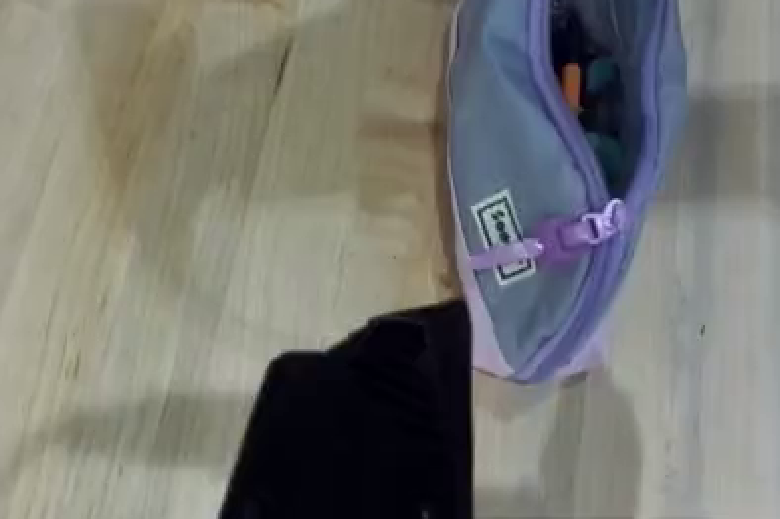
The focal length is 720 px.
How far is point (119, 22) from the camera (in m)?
0.36
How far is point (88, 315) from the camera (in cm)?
32.7
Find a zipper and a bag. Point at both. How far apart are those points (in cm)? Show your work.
Zipper: at (551, 357), depth: about 31.8 cm
Bag: at (543, 165), depth: about 30.0 cm
Difference in the image plane: about 8.2 cm
Depth difference = 31.8 - 30.0 = 1.8 cm
Total distance = sqrt(difference in the image plane^2 + depth difference^2) = sqrt(8.2^2 + 1.8^2) = 8.4 cm
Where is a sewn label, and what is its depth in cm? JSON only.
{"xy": [495, 210], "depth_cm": 32.5}
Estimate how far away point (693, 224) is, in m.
0.41
